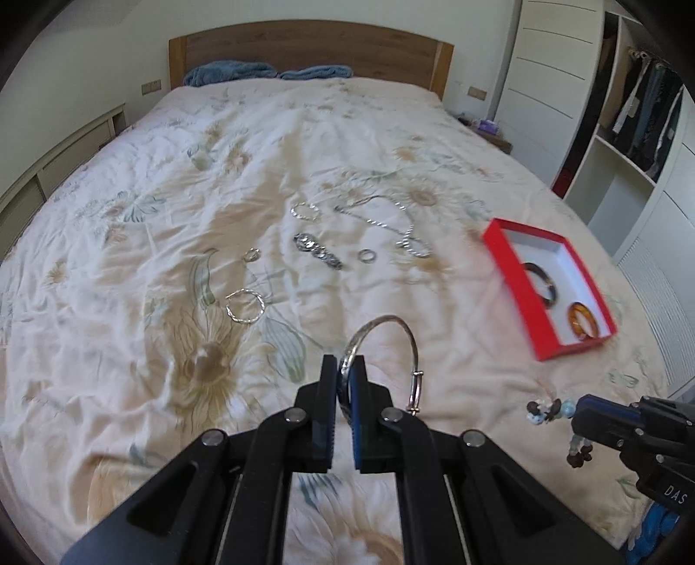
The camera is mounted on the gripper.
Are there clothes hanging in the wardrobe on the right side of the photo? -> Yes, clothes are hanging in the open wardrobe on the right.
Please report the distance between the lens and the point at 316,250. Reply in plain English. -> In this image, the depth of the point at 316,250 is roughly 31.2 centimetres.
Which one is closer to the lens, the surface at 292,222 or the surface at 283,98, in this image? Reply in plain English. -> Between the surface at 292,222 and the surface at 283,98, the one more in the foreground is the surface at 292,222.
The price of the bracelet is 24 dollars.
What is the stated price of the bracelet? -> The stated price of the bracelet is 24 dollars.
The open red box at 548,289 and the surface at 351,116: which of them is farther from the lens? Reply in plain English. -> Of the pair the open red box at 548,289 and the surface at 351,116, the one farther out is the surface at 351,116.
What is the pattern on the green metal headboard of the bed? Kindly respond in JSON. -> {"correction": "The headboard is not green metal; it is brown and appears to be made of wood.", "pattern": "wood grain"}
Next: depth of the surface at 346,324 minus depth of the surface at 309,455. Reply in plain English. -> With the surface at 309,455 set to zero depth, the surface at 346,324 sits at 18.6 centimetres.
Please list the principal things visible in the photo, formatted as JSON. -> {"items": ["bed with floral bedspread", "wooden headboard", "red box", "silver-coloured jewellery", "beaded bracelet", "black grippers", "white wardrobe", "hanging clothes", "blue fabric", "wall sockets or switches"]}
